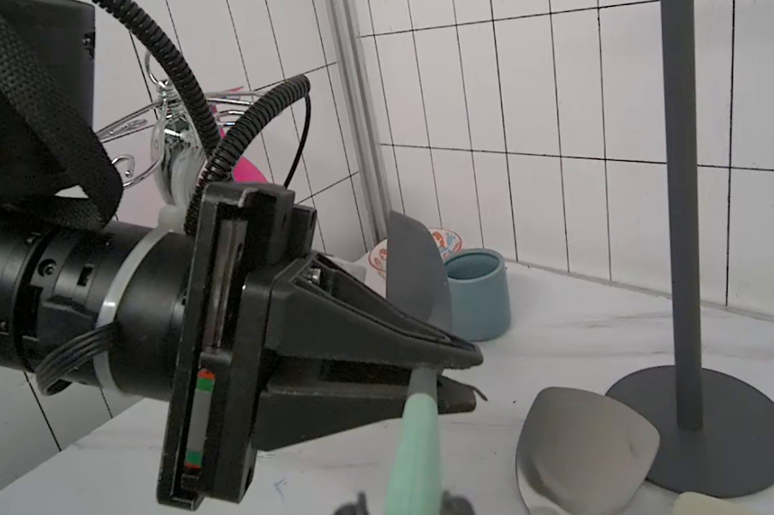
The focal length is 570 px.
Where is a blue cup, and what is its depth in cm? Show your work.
Pixel: (476, 271)
Endpoints: (473, 249), (483, 340)
Span in the image = √((483 − 473)² + (340 − 249)²) = 92 px
Actual span ≈ 9.6 cm
Distance = focal length × actual span / span in the image = 570 × 9.6 / 92 = 59.5 cm
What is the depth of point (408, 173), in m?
0.911
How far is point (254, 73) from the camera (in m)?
0.782
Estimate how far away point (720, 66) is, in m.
0.556
